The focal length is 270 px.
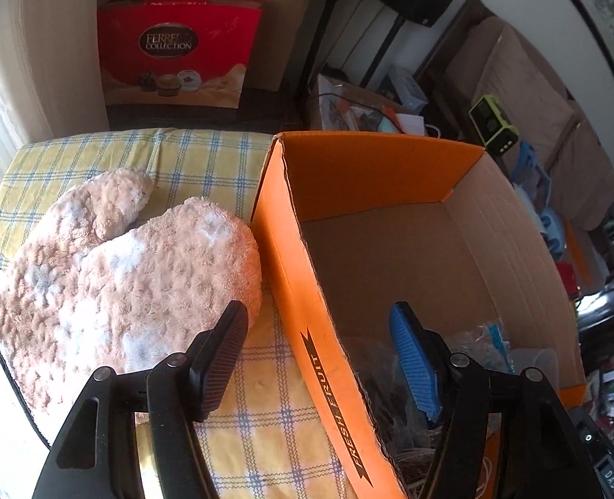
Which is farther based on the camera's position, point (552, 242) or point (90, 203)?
point (552, 242)

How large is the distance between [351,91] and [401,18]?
353 mm

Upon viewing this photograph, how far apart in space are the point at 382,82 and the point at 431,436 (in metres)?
1.076

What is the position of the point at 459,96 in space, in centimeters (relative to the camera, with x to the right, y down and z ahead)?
(47.5, -47.5, 65.8)

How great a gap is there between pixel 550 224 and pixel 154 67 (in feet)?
4.003

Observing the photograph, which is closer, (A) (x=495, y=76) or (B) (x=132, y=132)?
(B) (x=132, y=132)

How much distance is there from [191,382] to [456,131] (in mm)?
765

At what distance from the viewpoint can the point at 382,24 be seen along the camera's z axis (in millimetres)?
647

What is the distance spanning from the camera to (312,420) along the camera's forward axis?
16.5 cm

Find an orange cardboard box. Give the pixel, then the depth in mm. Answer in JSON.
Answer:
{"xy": [321, 350], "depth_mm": 124}

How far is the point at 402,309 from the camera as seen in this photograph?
10.0cm

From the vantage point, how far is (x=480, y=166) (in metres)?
0.248

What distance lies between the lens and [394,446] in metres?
0.155

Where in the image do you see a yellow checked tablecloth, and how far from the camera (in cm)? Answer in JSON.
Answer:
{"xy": [255, 438], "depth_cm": 14.9}

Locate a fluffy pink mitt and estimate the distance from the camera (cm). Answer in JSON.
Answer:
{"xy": [113, 283], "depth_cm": 13.5}

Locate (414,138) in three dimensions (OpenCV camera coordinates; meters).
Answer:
(0.082, -0.084, 0.185)

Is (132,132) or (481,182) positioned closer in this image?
(132,132)

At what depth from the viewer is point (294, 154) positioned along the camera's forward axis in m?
0.156

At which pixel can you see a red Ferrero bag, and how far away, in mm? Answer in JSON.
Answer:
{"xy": [175, 54], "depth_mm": 367}

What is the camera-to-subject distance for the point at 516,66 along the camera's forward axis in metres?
0.532

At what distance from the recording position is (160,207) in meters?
0.199
